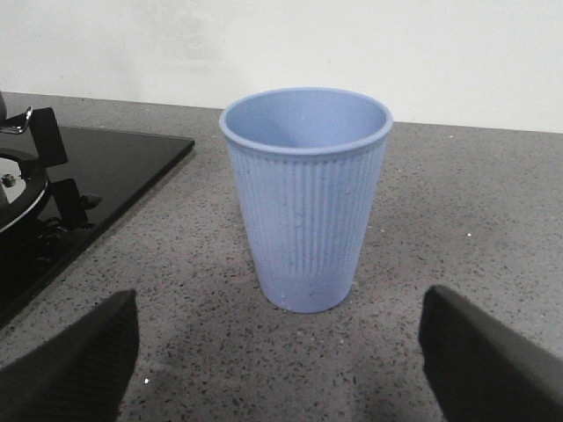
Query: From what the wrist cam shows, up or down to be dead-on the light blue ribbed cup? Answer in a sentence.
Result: For pointing at the light blue ribbed cup, the required shift in the wrist image is up.
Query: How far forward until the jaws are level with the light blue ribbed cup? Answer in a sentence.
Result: To be level with the light blue ribbed cup, the gripper must still advance 6.8 cm.
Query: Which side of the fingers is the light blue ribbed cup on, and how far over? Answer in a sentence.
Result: Seen from the wrist camera, the light blue ribbed cup is offset from the fingertips by 0.7 cm right.
